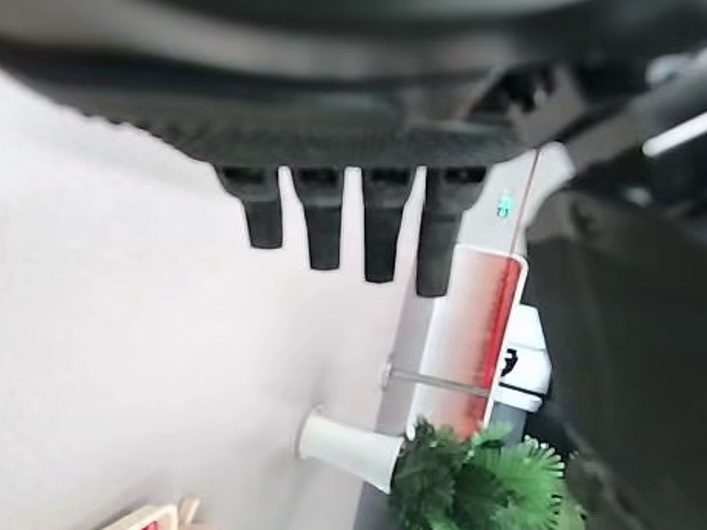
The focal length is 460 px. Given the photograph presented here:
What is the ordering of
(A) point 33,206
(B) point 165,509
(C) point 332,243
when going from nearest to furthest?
1. (C) point 332,243
2. (A) point 33,206
3. (B) point 165,509

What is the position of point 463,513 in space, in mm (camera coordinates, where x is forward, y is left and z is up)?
(1458, -361, -816)

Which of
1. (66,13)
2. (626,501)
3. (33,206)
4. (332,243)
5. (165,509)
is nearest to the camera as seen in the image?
(66,13)

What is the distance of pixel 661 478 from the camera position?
66 millimetres

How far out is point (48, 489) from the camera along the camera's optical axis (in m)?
0.819

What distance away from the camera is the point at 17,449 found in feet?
2.458

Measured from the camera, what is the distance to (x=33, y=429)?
30.46 inches

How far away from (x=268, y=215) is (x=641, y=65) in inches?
4.38

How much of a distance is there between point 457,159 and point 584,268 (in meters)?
0.027

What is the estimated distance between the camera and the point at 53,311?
78.0 centimetres

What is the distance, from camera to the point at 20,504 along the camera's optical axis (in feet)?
2.525

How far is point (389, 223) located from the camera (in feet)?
0.506

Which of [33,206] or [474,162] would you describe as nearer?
[474,162]

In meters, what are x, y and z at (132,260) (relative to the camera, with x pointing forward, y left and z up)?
(0.931, 0.442, 0.009)

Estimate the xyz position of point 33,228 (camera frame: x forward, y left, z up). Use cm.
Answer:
(72.7, 49.8, 5.6)

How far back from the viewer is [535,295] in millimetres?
72

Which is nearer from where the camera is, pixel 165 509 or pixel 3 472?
pixel 3 472

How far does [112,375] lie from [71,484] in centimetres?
22.3

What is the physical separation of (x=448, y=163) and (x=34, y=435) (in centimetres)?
95.2

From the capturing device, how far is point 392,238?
0.538 ft

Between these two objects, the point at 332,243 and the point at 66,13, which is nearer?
the point at 66,13
